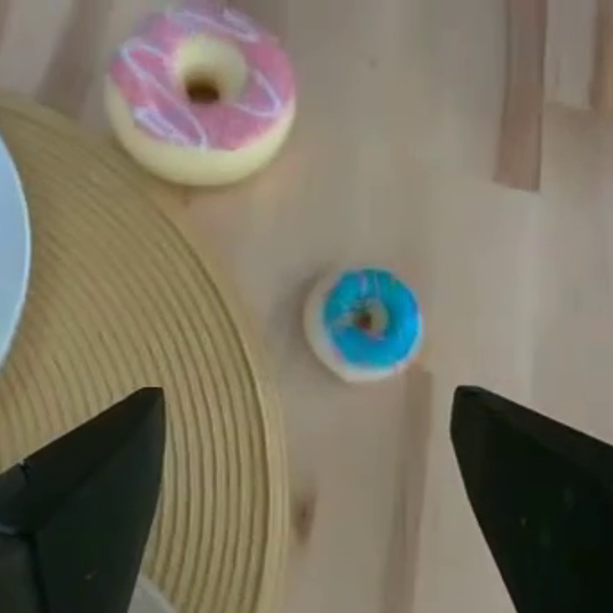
**Question:** i wonder if the blue-iced donut located at [364, 314] is wider than 0.08 metres
(yes/no)
**Answer:** No

